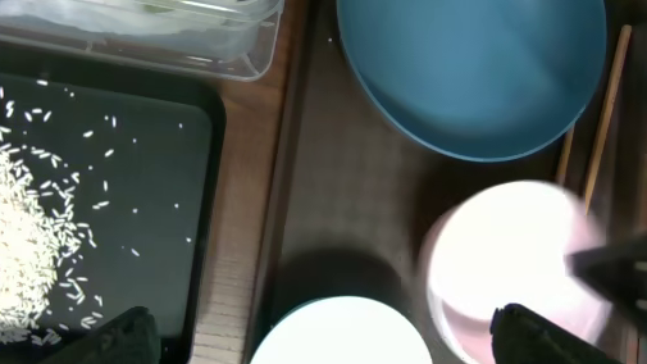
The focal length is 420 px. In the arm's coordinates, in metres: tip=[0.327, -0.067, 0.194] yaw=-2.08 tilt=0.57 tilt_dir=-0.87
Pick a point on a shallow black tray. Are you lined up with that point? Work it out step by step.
Shallow black tray: pixel (165, 154)
Going straight down, the gripper lands at: (255, 247)
Offset right in the picture ≈ -0.061 m
Offset up in the picture ≈ 0.062 m
Picture right, in the arm's axes = (cos(yaw), sin(yaw)) = (cos(-2.08), sin(-2.08)) = (-0.487, -0.873)
Picture up, in the arm's axes = (-sin(yaw), cos(yaw)) = (0.873, -0.487)
Move = offset right * picture right + offset up * picture up = -0.061 * (-0.487, -0.873) + 0.062 * (0.873, -0.487) = (0.084, 0.023) m
Goal = tip + move = (0.327, -0.067) + (0.084, 0.023) = (0.411, -0.044) m
Distance to move = sqrt(0.084^2 + 0.023^2) = 0.087 m
Lined up (within 0.02 m)? 0.087 >= 0.02, so no
